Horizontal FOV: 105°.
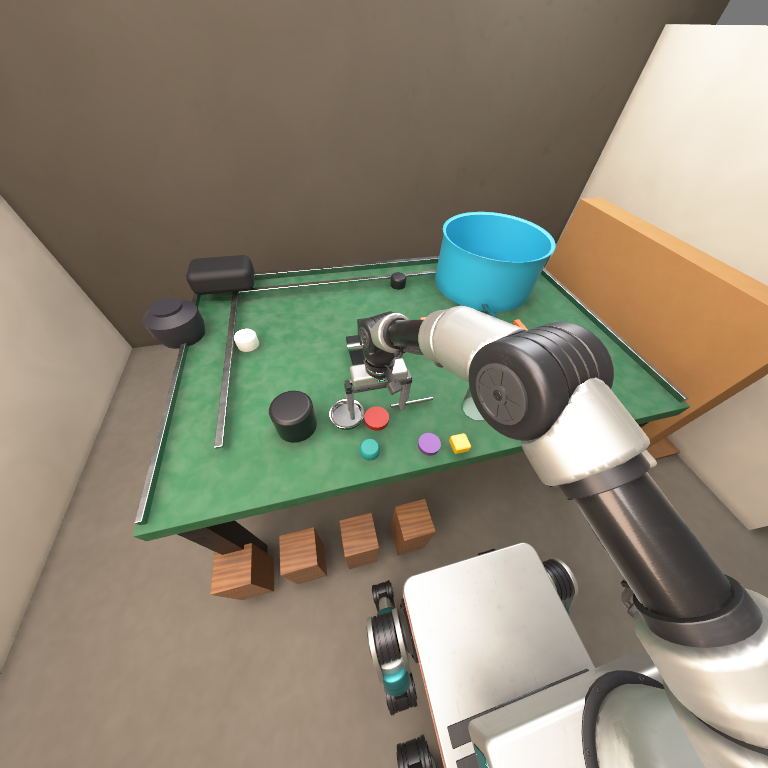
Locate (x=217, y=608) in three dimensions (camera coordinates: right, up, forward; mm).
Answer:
(-638, -861, 1116)

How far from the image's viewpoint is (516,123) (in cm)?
152.3

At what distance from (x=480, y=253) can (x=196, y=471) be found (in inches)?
56.84

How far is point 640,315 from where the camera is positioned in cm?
124.0

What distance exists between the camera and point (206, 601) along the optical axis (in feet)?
3.701

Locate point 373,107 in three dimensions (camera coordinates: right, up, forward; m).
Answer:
(-0.048, 1.270, 1.337)

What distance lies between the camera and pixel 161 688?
38.50 inches

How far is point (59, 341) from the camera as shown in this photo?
141.8 cm

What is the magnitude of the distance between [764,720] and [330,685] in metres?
1.247

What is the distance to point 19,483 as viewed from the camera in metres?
1.138

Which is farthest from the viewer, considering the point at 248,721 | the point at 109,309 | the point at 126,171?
the point at 109,309

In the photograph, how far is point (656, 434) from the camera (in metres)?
1.257

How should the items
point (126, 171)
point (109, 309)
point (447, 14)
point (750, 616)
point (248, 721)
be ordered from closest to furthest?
1. point (750, 616)
2. point (248, 721)
3. point (447, 14)
4. point (126, 171)
5. point (109, 309)

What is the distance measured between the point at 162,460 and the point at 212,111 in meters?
1.432

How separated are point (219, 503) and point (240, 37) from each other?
1.644m

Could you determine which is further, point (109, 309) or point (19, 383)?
point (109, 309)

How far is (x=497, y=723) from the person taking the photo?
0.339m

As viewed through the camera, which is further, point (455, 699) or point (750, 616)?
point (455, 699)

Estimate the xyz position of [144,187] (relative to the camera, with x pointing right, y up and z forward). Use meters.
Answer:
(-1.112, 0.913, 1.352)

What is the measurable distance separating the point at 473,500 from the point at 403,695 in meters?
0.820

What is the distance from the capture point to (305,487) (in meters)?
0.708

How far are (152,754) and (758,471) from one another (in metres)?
2.546

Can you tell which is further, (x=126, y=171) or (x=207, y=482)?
(x=126, y=171)
